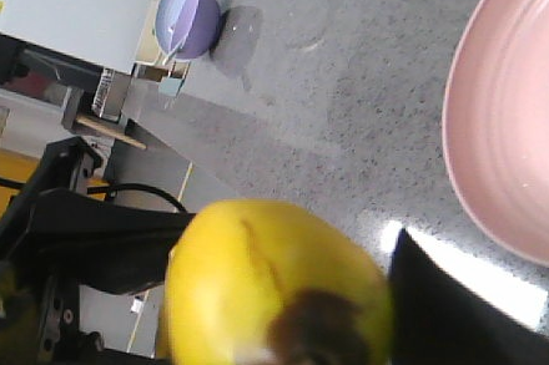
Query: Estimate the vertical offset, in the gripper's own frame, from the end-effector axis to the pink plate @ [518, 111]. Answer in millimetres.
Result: 39 mm down
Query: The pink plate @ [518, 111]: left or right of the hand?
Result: right
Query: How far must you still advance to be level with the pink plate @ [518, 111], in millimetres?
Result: approximately 231 mm
